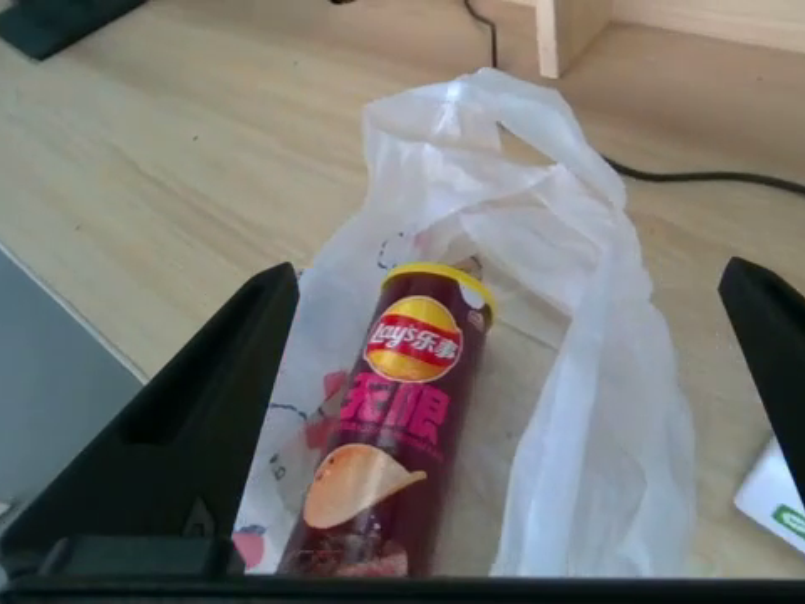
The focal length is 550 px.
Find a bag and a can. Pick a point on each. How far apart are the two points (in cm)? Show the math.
Bag: at (572, 475), depth ≈ 20.3 cm
Can: at (364, 534), depth ≈ 22.2 cm
Offset across the image ≈ 8.5 cm
Depth offset = 22.2 - 20.3 = 1.9 cm
Distance = √(offset across the image² + depth offset²) = √(8.5² + 1.9²) = 8.7 cm
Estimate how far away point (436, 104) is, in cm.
34.5
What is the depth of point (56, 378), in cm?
150.7
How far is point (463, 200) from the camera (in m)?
0.35
